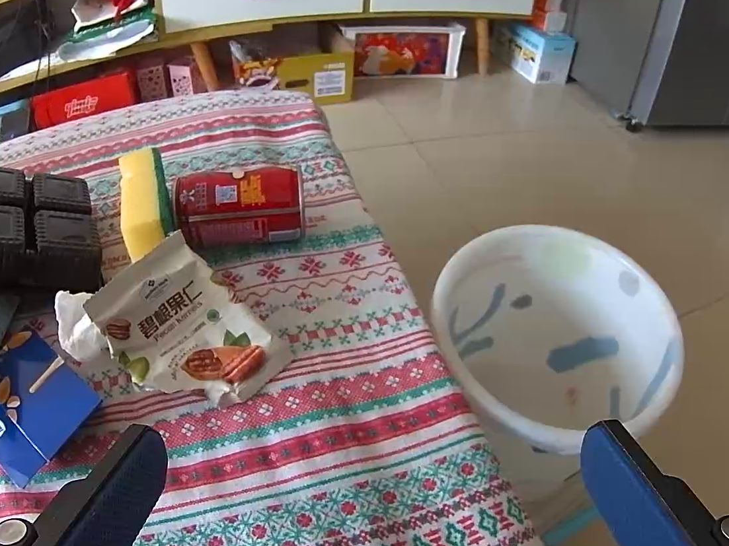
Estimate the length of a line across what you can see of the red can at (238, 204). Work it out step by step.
Real size ≈ 5.0 cm
Edge pixels: (235, 170), (242, 245)
Size in pixels = √((242 - 235)² + (245 - 170)²) = 75 px
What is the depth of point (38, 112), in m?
0.959
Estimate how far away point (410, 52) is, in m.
1.238
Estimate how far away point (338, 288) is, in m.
0.320
